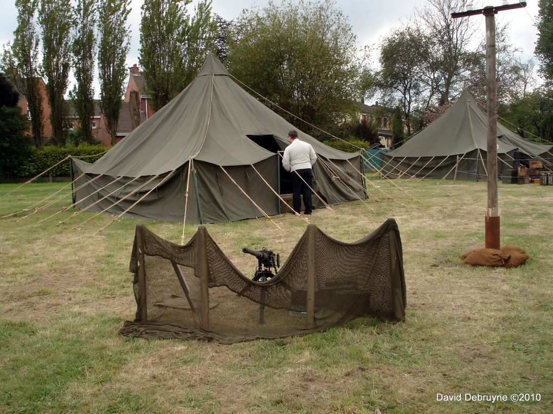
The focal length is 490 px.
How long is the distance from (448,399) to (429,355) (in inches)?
24.5

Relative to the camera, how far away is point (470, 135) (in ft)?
60.7

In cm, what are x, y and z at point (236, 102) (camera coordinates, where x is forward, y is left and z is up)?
(1157, 95, 245)

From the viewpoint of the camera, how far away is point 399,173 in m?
20.3

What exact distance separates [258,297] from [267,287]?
107mm

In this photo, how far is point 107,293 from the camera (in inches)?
209

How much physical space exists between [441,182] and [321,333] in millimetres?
14954

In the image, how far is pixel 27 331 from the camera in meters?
4.19

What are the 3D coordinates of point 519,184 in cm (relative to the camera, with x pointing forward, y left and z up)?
(1645, -810, 76)

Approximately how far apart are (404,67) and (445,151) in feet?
68.6

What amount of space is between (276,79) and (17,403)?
23689 mm

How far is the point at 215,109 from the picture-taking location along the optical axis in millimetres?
10984

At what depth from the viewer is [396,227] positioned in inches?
159

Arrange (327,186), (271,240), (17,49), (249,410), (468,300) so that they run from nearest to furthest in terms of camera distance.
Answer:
(249,410), (468,300), (271,240), (327,186), (17,49)

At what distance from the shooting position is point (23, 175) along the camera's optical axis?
75.6ft

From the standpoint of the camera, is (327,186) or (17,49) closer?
(327,186)

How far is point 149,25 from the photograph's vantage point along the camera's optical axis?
899 inches

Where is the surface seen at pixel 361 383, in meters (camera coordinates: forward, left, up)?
(3.15, -0.54, -1.13)

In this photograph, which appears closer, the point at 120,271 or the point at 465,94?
the point at 120,271

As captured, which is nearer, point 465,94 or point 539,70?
point 465,94

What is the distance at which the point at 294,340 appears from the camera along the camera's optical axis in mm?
3850

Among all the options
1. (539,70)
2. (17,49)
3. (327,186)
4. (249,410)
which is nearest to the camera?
(249,410)

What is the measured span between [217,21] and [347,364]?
83.7 ft
